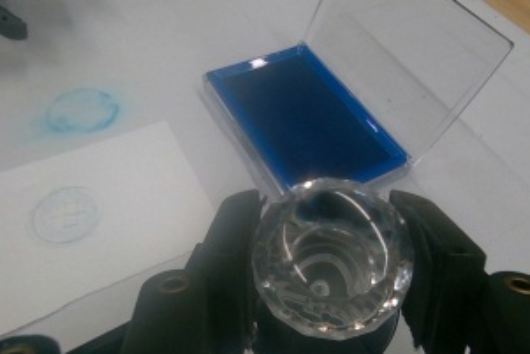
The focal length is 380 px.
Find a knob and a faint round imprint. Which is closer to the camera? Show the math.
Knob: at (330, 256), depth: about 9.0 cm
Faint round imprint: at (60, 213), depth: about 22.3 cm
Compare the depths: 9.0 < 22.3
Answer: knob
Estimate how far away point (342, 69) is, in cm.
31.1
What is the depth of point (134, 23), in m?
0.325
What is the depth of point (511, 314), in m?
0.063
